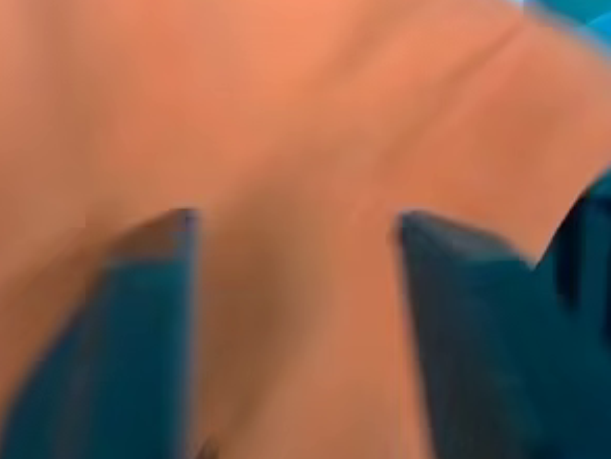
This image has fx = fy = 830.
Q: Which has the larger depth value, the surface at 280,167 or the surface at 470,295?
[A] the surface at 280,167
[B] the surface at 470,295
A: A
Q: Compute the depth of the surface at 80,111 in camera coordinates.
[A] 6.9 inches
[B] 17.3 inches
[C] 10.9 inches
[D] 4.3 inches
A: D
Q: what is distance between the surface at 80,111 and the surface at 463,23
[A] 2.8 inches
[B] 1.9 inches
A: A
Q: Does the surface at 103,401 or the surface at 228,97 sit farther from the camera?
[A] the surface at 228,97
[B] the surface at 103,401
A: A
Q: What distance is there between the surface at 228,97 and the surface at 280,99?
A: 0.4 inches
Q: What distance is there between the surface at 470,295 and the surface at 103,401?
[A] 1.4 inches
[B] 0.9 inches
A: A
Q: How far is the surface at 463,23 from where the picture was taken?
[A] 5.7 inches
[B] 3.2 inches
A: A
